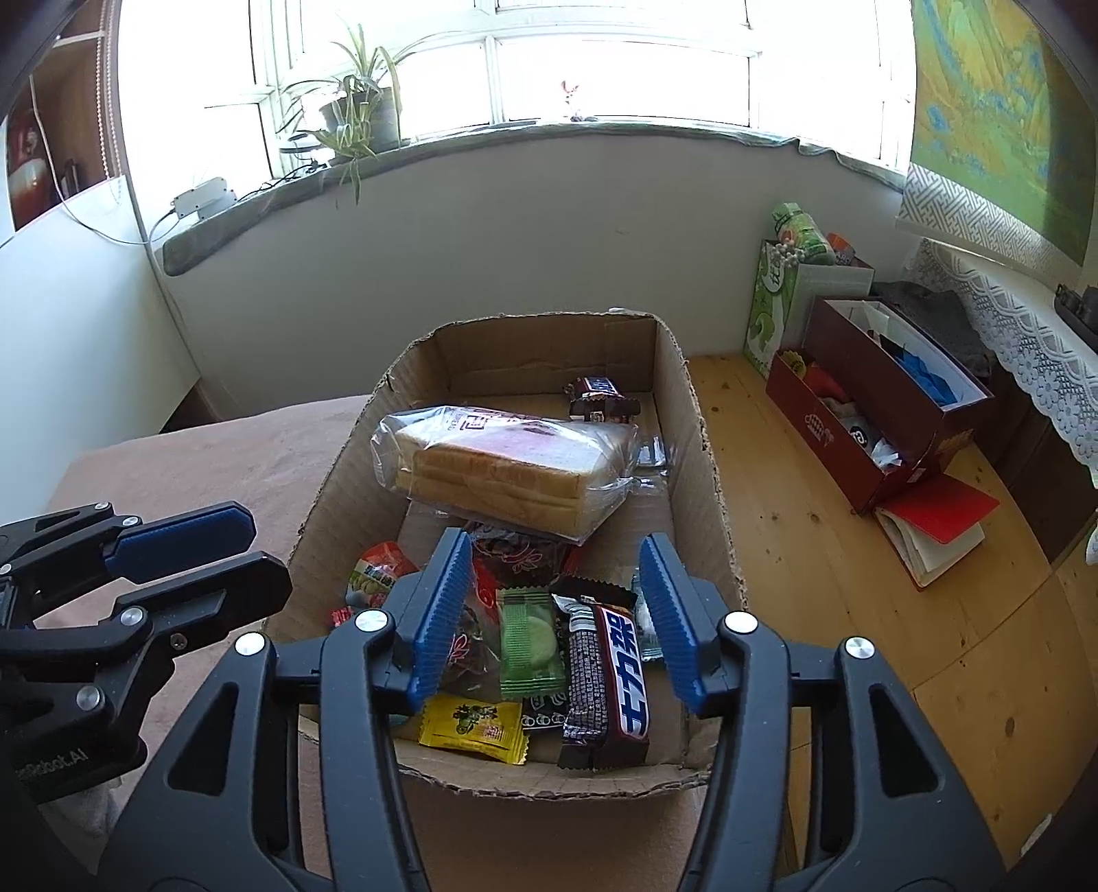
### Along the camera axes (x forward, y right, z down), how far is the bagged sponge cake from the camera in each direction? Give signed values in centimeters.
(16.9, -0.4, 1.7)

